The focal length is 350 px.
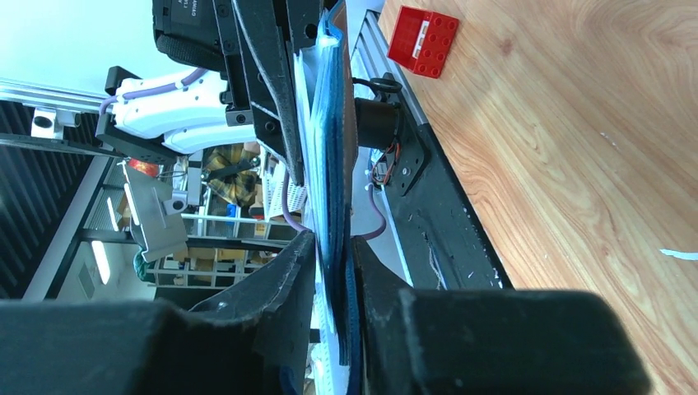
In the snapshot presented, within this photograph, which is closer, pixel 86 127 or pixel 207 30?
pixel 207 30

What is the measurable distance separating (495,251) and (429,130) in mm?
177

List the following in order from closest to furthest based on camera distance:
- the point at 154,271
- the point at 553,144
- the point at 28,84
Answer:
the point at 553,144 → the point at 28,84 → the point at 154,271

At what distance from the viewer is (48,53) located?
2.118ft

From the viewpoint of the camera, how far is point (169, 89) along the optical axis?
387 mm

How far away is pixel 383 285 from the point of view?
0.284 feet

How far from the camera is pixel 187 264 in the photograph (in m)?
4.883

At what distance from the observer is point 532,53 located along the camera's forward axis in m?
0.272

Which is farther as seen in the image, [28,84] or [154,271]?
[154,271]

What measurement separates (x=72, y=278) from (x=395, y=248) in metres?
4.856

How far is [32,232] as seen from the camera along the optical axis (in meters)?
3.659

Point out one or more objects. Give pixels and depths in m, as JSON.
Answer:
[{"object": "red brick", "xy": [423, 39], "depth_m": 0.386}]

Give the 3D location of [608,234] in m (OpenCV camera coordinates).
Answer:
(0.154, 0.023, 0.205)

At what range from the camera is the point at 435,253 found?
368mm

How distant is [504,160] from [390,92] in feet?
0.788

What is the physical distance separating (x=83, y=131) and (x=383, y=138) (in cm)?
70.1

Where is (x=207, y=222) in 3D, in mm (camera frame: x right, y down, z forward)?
(-1686, 330, 4292)

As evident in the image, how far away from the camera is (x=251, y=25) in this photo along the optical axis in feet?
0.596
